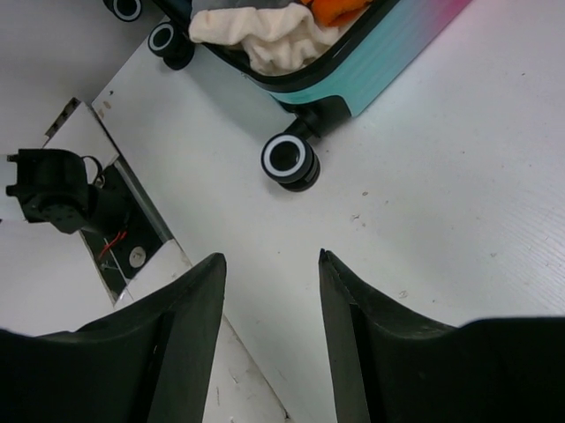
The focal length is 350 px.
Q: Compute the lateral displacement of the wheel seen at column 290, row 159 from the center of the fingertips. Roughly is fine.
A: Right 12 mm
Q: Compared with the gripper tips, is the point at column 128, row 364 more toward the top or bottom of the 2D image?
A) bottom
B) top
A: A)
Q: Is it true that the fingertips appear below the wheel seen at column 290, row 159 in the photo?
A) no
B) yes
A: B)
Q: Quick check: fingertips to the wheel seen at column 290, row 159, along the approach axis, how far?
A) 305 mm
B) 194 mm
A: B)
